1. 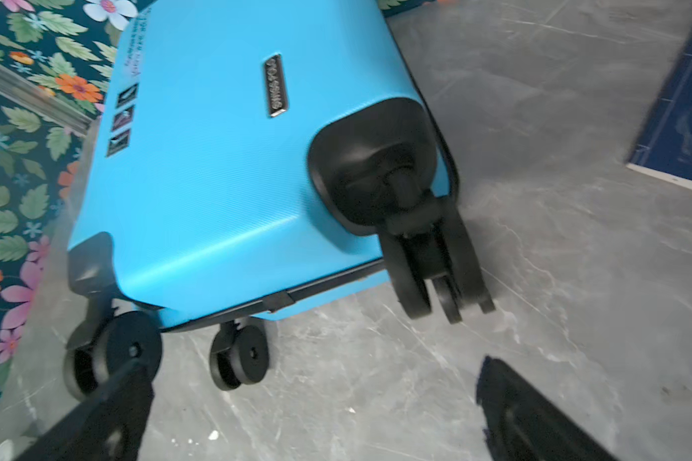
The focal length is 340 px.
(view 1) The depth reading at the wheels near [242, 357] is 0.359 metres.
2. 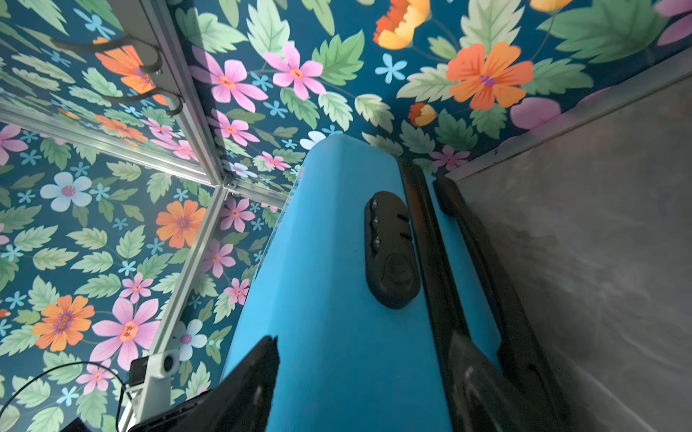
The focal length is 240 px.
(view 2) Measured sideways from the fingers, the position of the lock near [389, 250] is 0.020 metres to the right.
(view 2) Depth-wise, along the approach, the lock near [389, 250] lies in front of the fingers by 0.069 metres.
